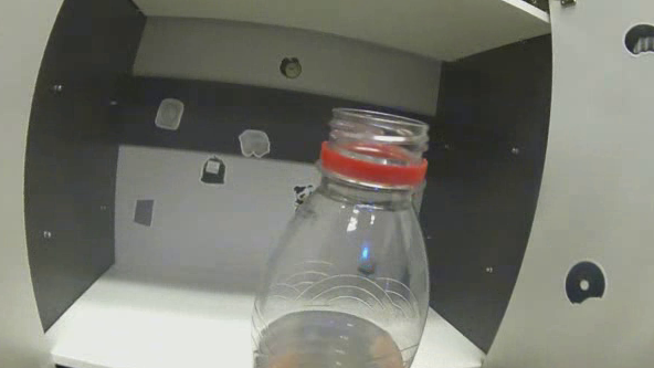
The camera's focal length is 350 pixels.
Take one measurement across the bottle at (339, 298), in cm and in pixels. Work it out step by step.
Physical size ≈ 5.1 cm
Edge pixels: (261, 283), (426, 316)
Size in the image = √((426 - 261)² + (316 - 283)²) = 168 px
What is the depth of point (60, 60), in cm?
22.7
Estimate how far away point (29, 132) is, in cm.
20.7
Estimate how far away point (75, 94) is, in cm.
28.4
